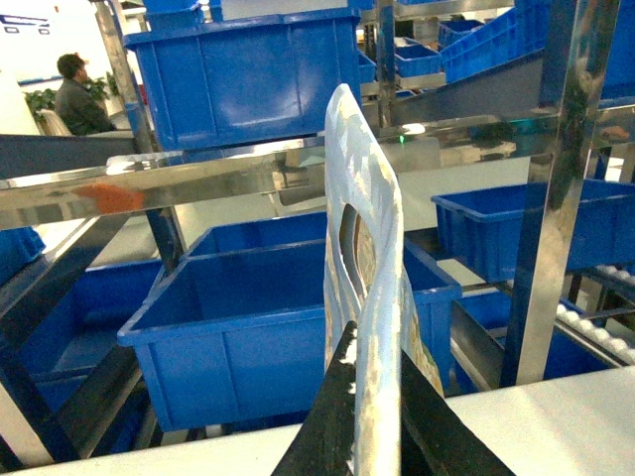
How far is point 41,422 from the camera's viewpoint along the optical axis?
48.5cm

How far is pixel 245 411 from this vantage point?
0.574 metres

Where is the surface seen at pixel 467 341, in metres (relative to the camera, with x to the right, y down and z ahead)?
(0.244, 0.167, 0.700)

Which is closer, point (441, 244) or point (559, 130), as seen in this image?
point (559, 130)

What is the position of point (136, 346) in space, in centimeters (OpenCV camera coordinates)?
(-25.5, 13.3, 52.9)

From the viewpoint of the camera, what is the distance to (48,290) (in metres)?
0.625

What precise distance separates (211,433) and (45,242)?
476 mm

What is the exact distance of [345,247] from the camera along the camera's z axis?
5.13 inches

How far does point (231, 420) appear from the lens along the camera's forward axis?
578 millimetres

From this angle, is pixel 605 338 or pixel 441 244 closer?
pixel 605 338

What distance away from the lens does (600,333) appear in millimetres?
689

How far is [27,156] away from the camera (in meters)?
0.589

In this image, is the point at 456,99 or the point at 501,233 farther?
the point at 501,233

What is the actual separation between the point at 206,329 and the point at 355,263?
0.442 m

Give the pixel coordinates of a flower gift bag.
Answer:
(363, 198)

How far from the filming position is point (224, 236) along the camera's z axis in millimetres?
1158

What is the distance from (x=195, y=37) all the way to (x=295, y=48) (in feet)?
0.469

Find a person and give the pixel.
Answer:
[76,95]

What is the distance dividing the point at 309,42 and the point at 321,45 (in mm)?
20
